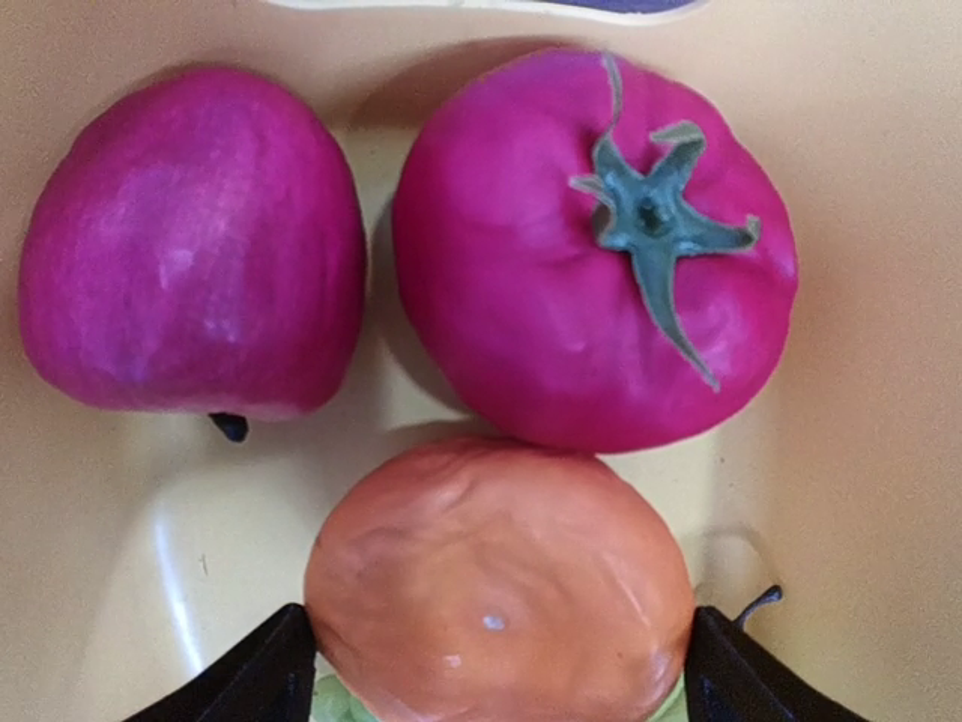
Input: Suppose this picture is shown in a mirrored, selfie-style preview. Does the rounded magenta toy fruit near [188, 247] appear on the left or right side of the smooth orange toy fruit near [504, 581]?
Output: Right.
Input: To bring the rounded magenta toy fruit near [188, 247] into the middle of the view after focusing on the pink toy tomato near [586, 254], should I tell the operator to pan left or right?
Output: Left.
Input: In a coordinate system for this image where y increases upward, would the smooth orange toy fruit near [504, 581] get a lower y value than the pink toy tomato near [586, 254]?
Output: Yes.
